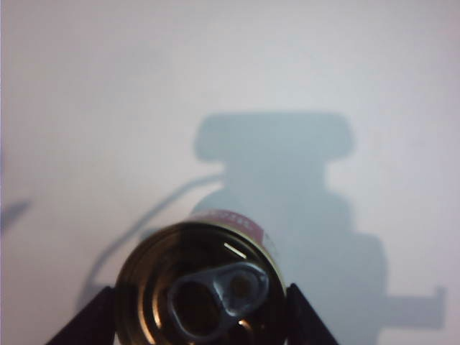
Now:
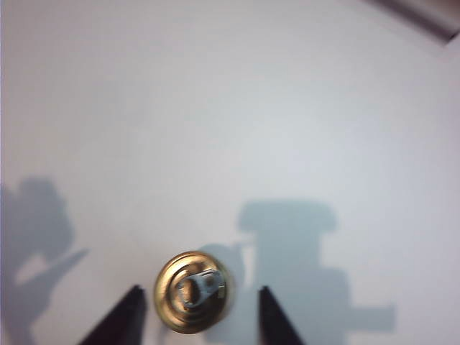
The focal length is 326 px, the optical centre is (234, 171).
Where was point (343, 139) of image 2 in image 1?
out of view
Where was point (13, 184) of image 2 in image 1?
out of view
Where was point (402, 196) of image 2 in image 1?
out of view
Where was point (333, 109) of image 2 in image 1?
out of view
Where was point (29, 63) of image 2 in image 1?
out of view
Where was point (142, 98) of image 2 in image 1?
out of view
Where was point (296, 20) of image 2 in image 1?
out of view
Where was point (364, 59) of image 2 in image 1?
out of view
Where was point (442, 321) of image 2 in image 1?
out of view
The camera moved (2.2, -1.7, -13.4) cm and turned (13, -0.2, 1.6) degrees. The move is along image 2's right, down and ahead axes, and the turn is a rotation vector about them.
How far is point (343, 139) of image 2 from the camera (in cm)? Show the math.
Match in image 1: out of view, so can't triangulate
Estimated depth ≈ 32.5 cm
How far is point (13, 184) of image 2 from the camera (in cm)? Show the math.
Match in image 1: out of view, so can't triangulate
Estimated depth ≈ 34.5 cm
